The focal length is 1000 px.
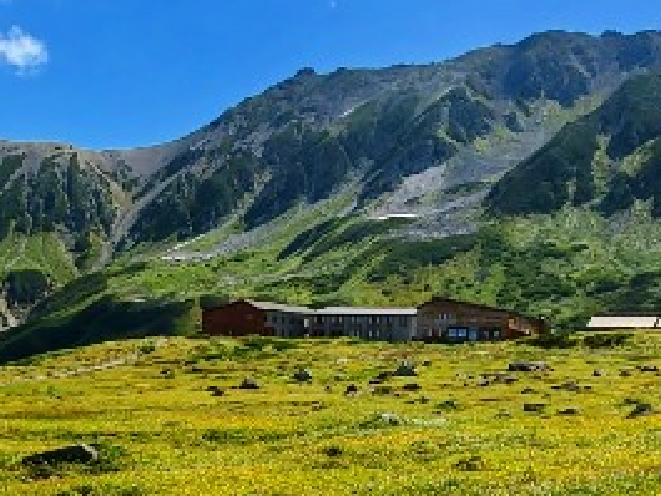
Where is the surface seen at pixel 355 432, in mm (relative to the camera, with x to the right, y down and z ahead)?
(1316, 11721, 63950)

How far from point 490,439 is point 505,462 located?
29.7 ft

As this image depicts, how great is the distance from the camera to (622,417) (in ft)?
218

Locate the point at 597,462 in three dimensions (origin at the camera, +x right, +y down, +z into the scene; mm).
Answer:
(10720, 9060, 44300)

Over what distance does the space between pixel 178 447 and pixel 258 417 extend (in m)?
15.5

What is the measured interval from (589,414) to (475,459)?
2480cm

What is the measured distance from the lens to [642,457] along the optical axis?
44.7 m

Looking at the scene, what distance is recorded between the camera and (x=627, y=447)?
49.1 m

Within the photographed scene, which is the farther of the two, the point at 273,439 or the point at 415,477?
the point at 273,439

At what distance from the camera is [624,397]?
8399 cm

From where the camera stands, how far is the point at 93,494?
44.7 meters

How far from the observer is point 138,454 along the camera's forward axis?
2232 inches

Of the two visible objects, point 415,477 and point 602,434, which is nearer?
point 415,477

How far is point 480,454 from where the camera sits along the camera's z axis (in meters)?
49.5

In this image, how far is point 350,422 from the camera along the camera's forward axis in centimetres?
6970

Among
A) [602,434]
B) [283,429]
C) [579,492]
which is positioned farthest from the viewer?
[283,429]

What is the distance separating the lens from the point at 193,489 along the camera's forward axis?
4391cm

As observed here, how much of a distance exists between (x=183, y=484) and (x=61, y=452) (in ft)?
37.5

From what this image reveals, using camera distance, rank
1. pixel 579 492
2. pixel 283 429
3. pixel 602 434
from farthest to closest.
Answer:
pixel 283 429, pixel 602 434, pixel 579 492

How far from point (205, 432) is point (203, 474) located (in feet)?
60.9

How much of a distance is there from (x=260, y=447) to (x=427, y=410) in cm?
2238

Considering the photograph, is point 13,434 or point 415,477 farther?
point 13,434

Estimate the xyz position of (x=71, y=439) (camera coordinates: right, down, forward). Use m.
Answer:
(-17.65, 13.22, 65.99)
